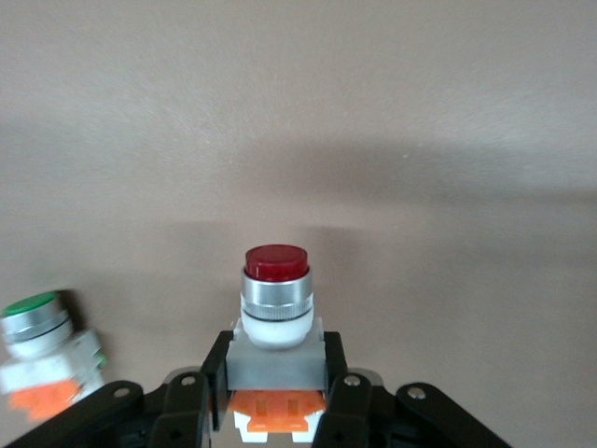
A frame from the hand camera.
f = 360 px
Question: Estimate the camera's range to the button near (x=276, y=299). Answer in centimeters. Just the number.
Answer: 12.7

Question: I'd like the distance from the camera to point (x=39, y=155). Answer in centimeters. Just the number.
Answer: 19.1

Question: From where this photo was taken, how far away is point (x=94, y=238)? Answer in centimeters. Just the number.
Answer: 20.2

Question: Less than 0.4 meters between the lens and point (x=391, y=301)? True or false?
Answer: True.

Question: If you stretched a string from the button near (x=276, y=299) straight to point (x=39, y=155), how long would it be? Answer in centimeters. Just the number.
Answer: 15.9

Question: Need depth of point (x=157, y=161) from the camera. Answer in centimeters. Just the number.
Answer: 19.3

